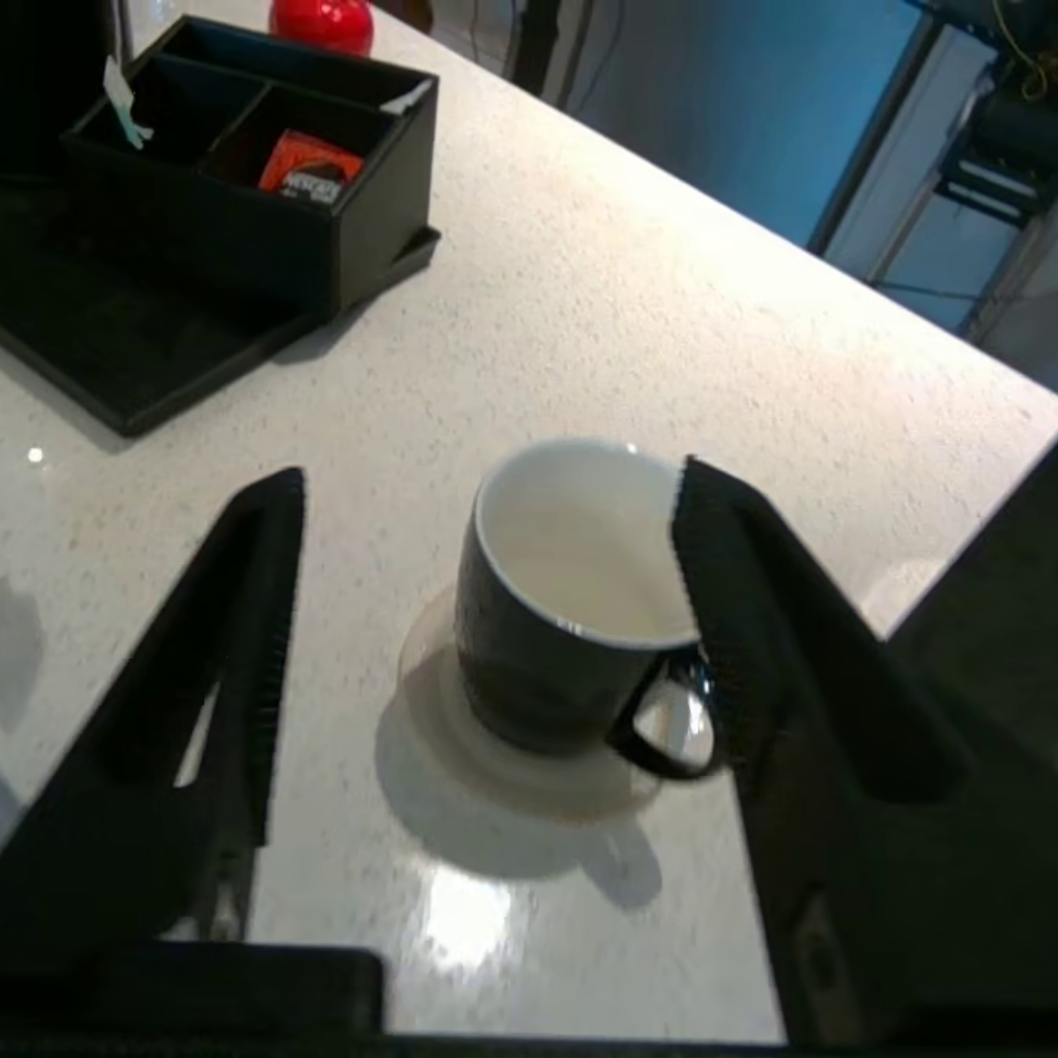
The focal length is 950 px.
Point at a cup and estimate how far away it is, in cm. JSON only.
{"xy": [575, 626], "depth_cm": 29.0}
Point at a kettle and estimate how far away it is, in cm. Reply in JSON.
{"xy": [8, 56], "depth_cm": 51.2}
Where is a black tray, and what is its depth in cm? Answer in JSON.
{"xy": [138, 340], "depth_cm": 48.5}
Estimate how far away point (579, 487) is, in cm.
32.6
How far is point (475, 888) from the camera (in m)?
0.32
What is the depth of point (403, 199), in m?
0.51
